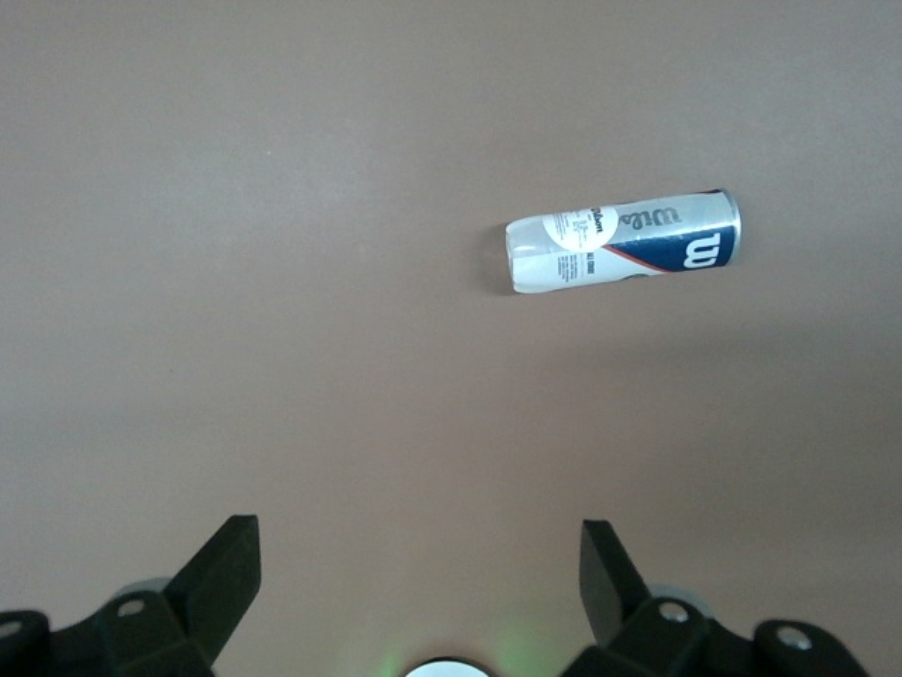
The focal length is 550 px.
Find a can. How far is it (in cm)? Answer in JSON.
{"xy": [674, 233], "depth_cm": 50.3}
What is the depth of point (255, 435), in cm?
64.1
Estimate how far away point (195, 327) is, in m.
0.614
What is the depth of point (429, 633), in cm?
69.4
